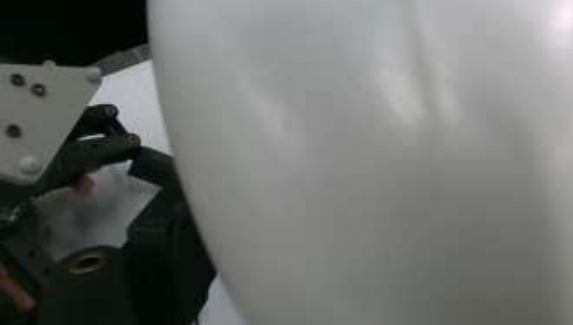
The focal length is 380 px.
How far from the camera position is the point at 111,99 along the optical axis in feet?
1.072

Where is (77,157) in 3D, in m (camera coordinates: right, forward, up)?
(-0.113, 0.213, 0.003)

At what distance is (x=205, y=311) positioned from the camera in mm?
217

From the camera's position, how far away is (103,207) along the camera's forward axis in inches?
10.45

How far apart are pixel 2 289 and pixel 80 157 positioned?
76mm

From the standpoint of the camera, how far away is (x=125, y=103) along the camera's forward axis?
0.323m

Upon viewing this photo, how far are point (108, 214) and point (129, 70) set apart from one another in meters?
0.150

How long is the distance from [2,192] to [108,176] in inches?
4.55

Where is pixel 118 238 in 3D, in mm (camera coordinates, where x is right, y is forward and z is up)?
(-107, 251, -49)

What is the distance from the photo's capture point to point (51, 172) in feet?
0.626

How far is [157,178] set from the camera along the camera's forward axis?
0.249 meters

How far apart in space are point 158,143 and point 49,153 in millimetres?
152

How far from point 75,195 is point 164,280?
23.3 cm

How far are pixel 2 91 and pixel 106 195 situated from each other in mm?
137

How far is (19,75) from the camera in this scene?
0.149 metres

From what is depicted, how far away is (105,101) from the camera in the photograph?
0.325m

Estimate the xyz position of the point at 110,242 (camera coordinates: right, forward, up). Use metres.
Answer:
(-0.112, 0.250, -0.051)

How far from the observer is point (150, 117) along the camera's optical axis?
31.3 centimetres
